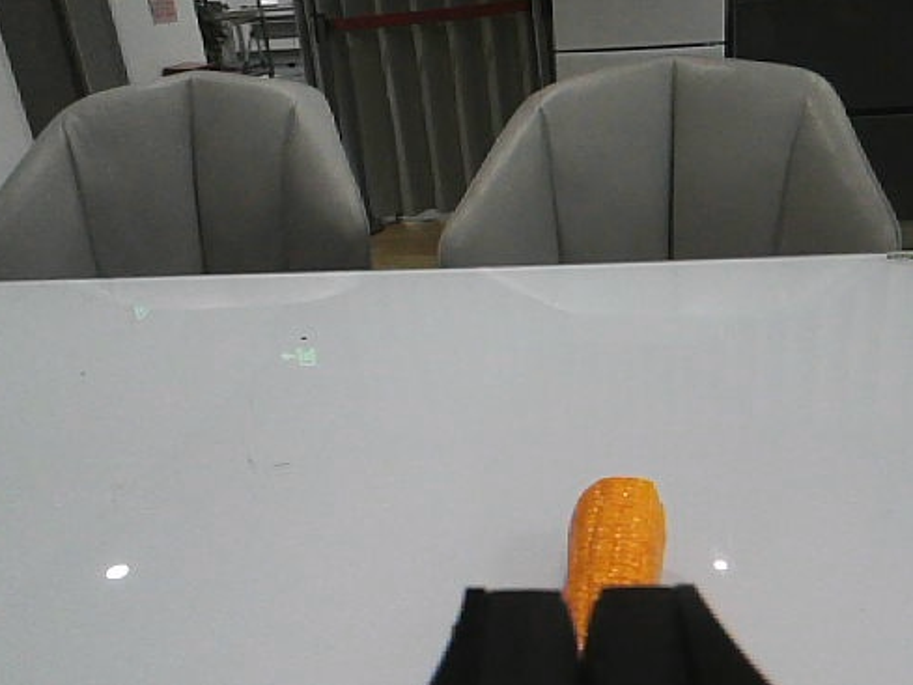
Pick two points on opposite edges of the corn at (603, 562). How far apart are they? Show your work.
True size ≈ 4.0 cm
Endpoints: (567, 559), (662, 569)
Apparent size = √((662 - 567)² + (569 - 559)²) = 96 px
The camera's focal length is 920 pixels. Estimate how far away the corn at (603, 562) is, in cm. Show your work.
Depth = focal length · true size / apparent size = 920 · 4.0 / 96 = 38.3 cm
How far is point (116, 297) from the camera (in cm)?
86.5
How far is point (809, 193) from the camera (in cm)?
93.6
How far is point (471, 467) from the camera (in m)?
0.536
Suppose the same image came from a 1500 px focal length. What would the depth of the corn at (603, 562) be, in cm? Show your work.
Depth = focal length · true size / apparent size = 1500 · 4.0 / 96 = 62.5 cm
